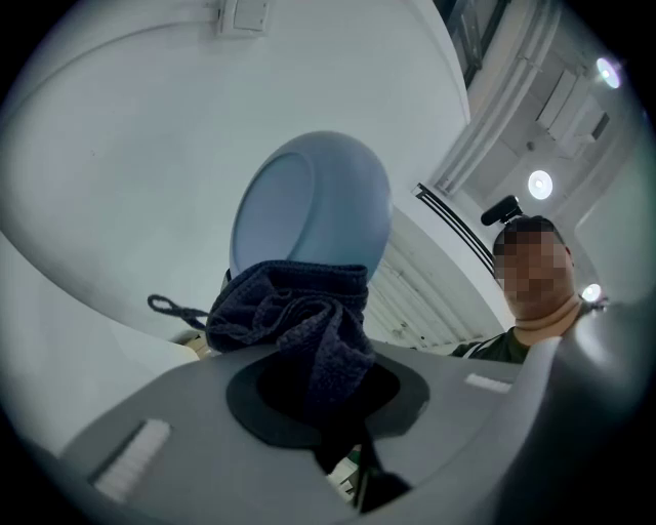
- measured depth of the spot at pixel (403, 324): 2.16 meters
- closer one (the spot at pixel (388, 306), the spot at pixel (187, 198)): the spot at pixel (187, 198)
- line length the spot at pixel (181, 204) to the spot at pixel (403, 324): 2.72 meters
